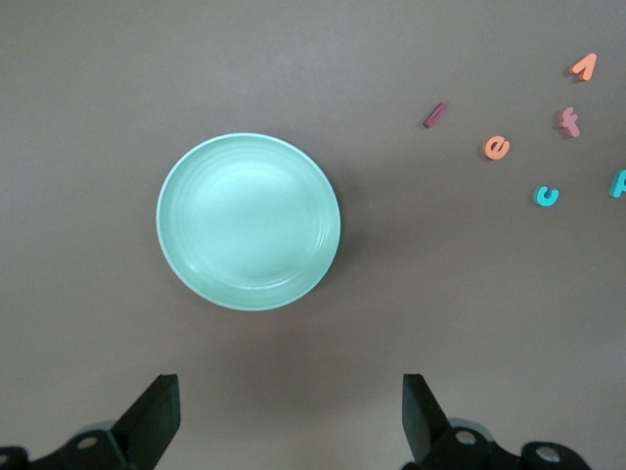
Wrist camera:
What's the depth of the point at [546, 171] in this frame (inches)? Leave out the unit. 16.9
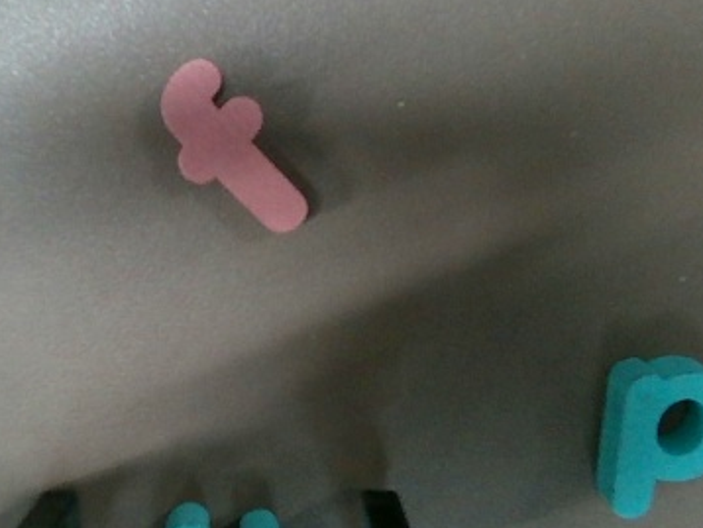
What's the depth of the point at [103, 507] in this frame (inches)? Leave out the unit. 5.8
